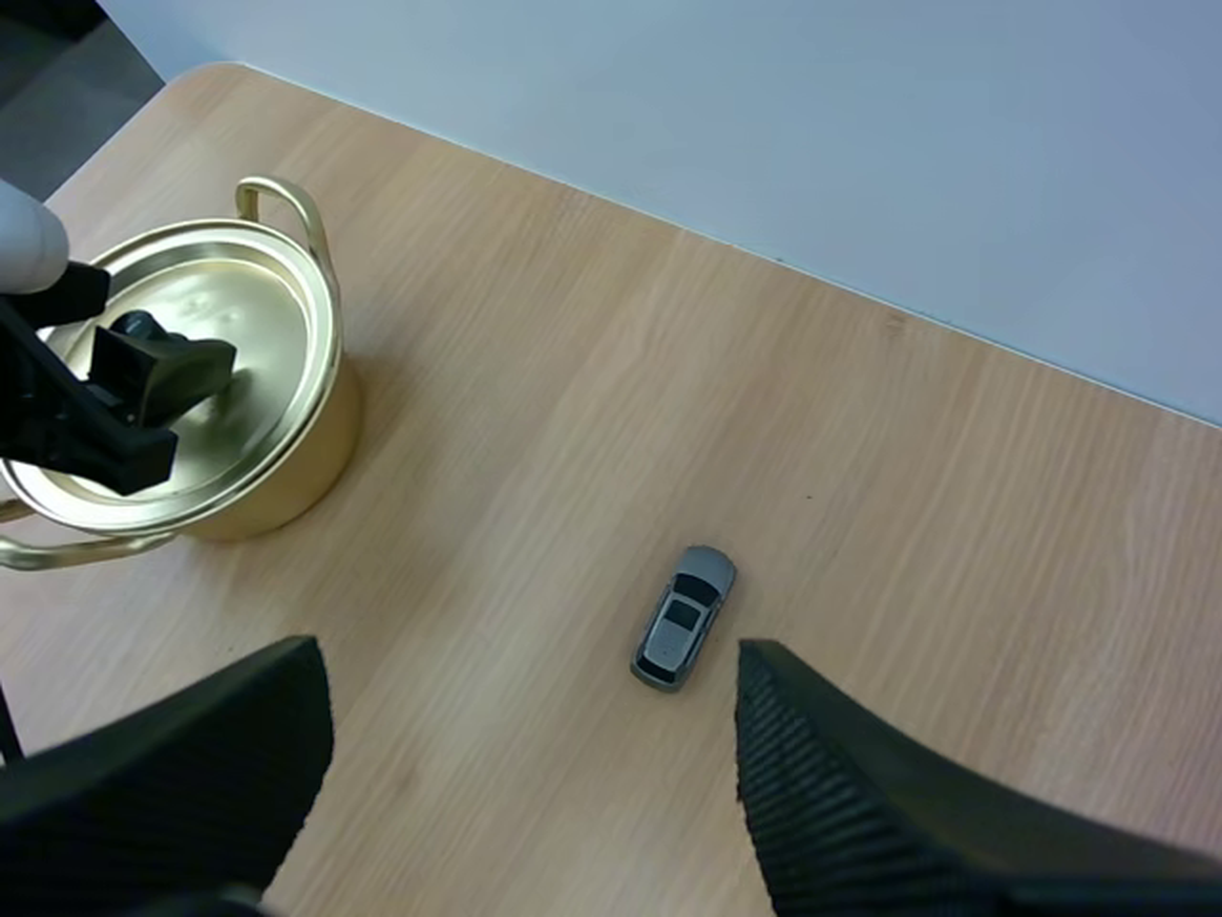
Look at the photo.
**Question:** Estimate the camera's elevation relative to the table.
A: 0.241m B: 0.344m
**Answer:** B: 0.344m

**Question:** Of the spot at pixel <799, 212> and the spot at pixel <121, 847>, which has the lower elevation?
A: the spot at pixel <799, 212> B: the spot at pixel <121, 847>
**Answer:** A: the spot at pixel <799, 212>

